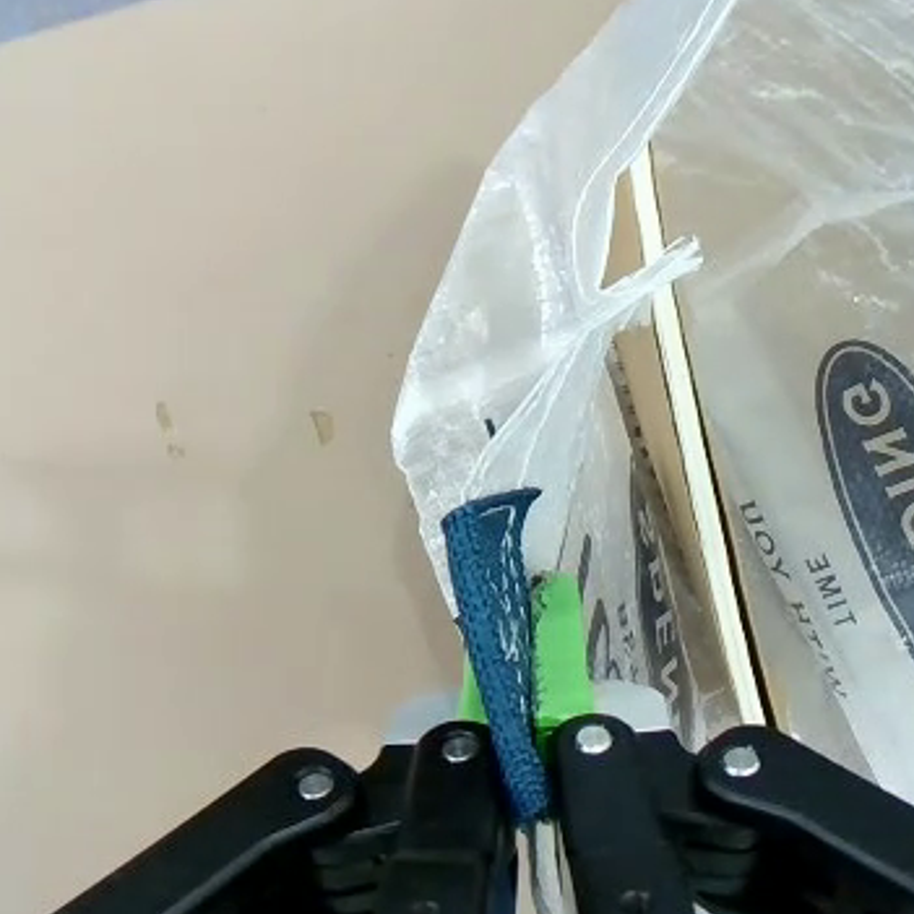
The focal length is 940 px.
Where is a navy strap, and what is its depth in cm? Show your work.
Pixel: (483, 529)
Edge pixels: (490, 499), (499, 762)
Size in the image = √((499 - 490)² + (762 - 499)²) = 263 px
True size ≈ 3.4 cm
Distance from the camera = focal length × true size / size in the image = 940 × 3.4 / 263 = 12.2 cm
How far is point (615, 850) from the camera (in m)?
0.091
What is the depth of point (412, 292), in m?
0.349
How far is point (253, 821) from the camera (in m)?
0.095
